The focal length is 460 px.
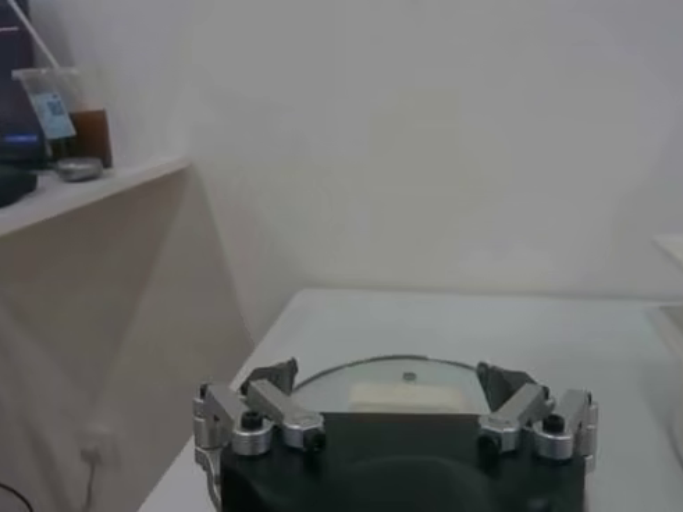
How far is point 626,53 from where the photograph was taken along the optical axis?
50.9 centimetres

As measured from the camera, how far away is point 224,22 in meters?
0.62

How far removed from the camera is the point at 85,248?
811 millimetres

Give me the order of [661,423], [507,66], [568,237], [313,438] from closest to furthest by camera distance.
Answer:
1. [313,438]
2. [661,423]
3. [507,66]
4. [568,237]

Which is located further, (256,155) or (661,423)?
(256,155)

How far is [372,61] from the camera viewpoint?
0.59 meters

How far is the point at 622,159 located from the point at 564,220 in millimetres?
100

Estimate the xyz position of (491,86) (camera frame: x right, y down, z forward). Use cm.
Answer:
(18.7, -20.9, 56.0)

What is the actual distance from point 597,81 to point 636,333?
30.1cm

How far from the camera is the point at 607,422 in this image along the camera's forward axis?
15.46 inches

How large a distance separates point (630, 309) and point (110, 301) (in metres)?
0.83

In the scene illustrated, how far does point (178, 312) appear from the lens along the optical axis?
806mm

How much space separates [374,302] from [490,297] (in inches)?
6.40

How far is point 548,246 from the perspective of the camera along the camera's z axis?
60.3 cm

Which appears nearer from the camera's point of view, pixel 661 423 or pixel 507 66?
pixel 661 423

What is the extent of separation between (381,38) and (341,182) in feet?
0.63

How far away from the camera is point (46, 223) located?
31.96 inches

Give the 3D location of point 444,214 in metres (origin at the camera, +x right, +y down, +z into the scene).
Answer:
(0.143, -0.056, 0.627)

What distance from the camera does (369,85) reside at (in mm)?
600

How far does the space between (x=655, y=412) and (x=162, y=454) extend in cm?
88.4

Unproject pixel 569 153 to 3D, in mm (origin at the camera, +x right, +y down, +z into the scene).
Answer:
(287, -128, 560)

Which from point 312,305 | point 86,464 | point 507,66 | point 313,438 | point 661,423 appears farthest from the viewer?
point 86,464
